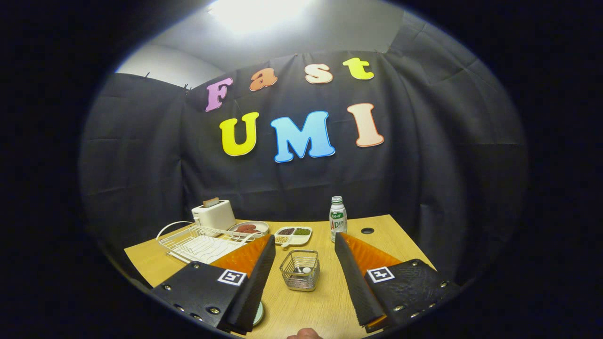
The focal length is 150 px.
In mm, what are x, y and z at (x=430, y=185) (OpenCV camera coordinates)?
(660, 62, 619)

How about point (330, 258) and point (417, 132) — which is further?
point (417, 132)

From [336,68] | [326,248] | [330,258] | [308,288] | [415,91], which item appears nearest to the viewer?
[308,288]

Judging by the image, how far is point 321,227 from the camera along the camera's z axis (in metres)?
0.677

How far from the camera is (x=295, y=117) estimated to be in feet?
2.755

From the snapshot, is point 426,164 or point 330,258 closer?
point 330,258

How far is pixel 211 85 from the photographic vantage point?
0.915 meters

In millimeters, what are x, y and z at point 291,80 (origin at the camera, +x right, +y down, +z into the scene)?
(-93, -723, 833)

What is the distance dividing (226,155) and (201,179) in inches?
12.22

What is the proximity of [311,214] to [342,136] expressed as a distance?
1.733ft

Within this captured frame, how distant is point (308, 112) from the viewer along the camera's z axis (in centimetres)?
82.8

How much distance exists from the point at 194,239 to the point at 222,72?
58.38 inches

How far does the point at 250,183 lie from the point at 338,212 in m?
0.606

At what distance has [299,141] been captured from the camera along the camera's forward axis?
33.11 inches

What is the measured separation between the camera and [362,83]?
2.508 feet

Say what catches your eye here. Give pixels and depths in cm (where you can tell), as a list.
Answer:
- white wire dish rack [202,242]
- small wire basket [300,270]
- bottle [338,219]: 48.7 cm
- pale plate [258,314]
- white toaster [214,214]: 61.3 cm
- wooden table [325,306]

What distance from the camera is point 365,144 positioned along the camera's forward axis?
0.782 meters

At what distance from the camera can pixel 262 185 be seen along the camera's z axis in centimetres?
88.2
